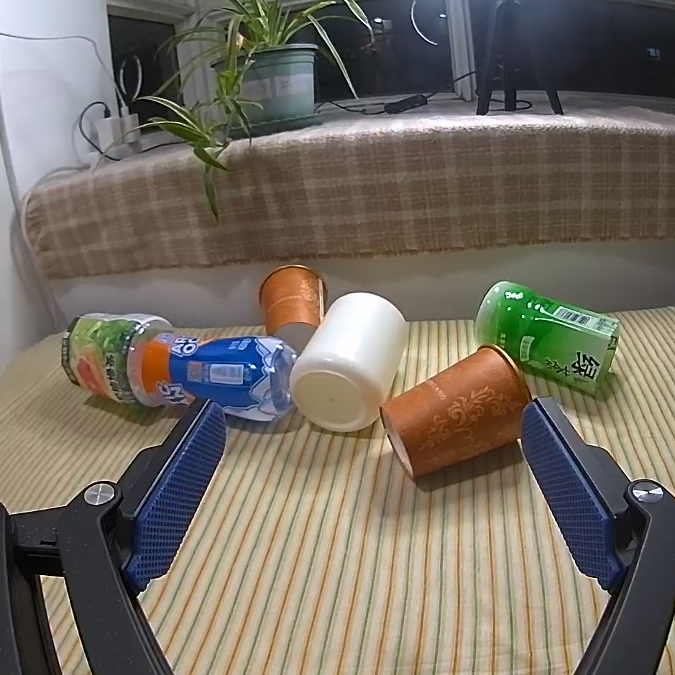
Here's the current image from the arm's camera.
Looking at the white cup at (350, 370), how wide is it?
About 6.9 cm.
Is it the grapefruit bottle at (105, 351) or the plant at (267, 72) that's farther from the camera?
The plant, by depth.
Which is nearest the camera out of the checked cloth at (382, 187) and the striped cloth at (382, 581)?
Going with the striped cloth.
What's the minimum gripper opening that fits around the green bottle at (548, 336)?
About 6.5 cm across.
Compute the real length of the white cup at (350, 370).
close to 11.7 cm
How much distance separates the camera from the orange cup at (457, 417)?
Close to 25.7 cm.
